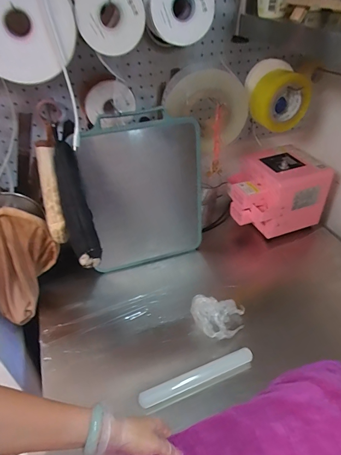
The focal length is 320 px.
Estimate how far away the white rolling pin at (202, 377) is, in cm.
57.9
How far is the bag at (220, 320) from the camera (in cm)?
66.3
